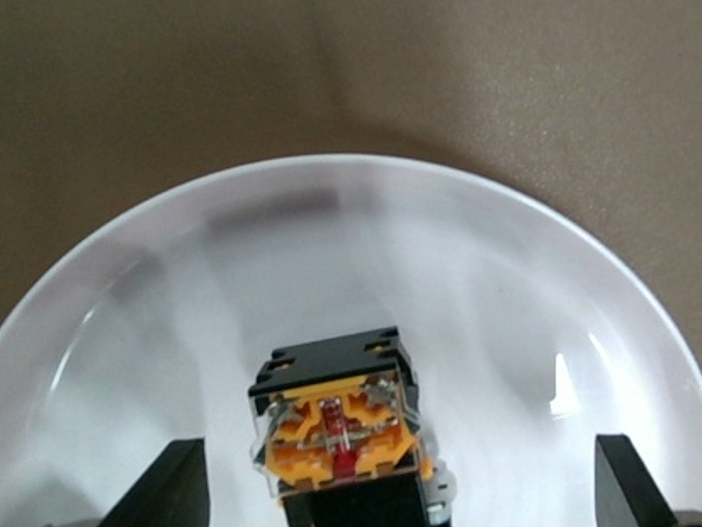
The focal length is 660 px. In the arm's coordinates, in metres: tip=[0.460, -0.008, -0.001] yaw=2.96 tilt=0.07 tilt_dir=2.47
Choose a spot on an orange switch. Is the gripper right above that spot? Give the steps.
Orange switch: at (340, 453)
Where the gripper would land: (400, 447)
Error right in the picture ~ -0.012 m
Error up in the picture ~ 0.010 m
Picture right, in the arm's axes = (cos(yaw), sin(yaw)) = (cos(2.96), sin(2.96)) = (-0.984, 0.181)
Picture up, in the arm's axes = (-sin(yaw), cos(yaw)) = (-0.181, -0.984)
Move = error right * picture right + error up * picture up = -0.012 * (-0.984, 0.181) + 0.010 * (-0.181, -0.984) = (0.010, -0.012) m
Target = tip + move = (0.460, -0.008) + (0.010, -0.012) = (0.470, -0.020) m
Length of the move = sqrt(0.010**2 + (-0.012)**2) = 0.016 m
Lined up (within 0.02 m)? 0.016 < 0.02, so yes
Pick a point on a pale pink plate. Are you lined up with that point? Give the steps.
Pale pink plate: at (102, 357)
Where the gripper would land: (400, 447)
Error right in the picture ~ -0.072 m
Error up in the picture ~ 0.024 m
Picture right, in the arm's axes = (cos(yaw), sin(yaw)) = (cos(2.96), sin(2.96)) = (-0.984, 0.181)
Picture up, in the arm's axes = (-sin(yaw), cos(yaw)) = (-0.181, -0.984)
Move = error right * picture right + error up * picture up = -0.072 * (-0.984, 0.181) + 0.024 * (-0.181, -0.984) = (0.067, -0.037) m
Target = tip + move = (0.460, -0.008) + (0.067, -0.037) = (0.527, -0.045) m
Length of the move = sqrt(0.067**2 + (-0.037)**2) = 0.077 m
Lined up (within 0.02 m)? 0.077 >= 0.02, so no
